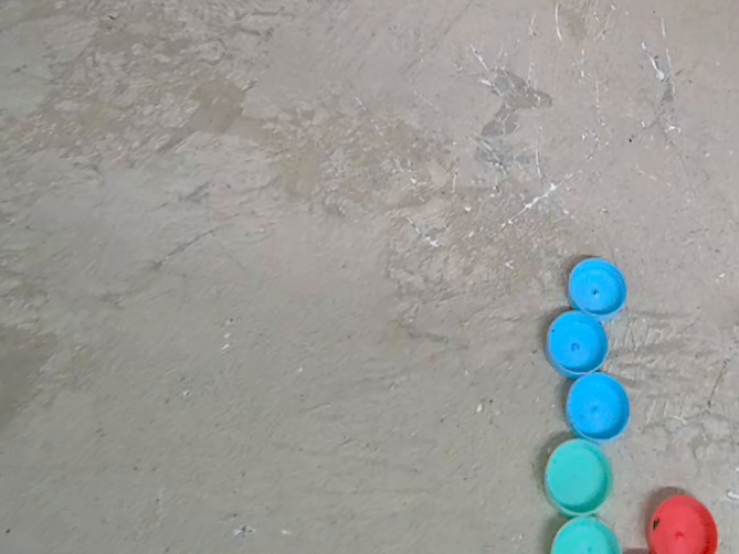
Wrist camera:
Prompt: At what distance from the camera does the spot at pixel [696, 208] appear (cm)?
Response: It's roughly 33.6 cm from the lens.

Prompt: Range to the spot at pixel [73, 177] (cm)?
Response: About 35.6 cm.

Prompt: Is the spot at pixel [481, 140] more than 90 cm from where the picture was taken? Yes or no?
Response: no

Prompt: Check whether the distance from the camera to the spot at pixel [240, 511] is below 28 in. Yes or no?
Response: yes

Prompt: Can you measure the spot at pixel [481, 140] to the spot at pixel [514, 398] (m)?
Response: Best guess: 0.122 m.

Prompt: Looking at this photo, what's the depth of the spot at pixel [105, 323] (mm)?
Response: Its depth is about 327 mm.

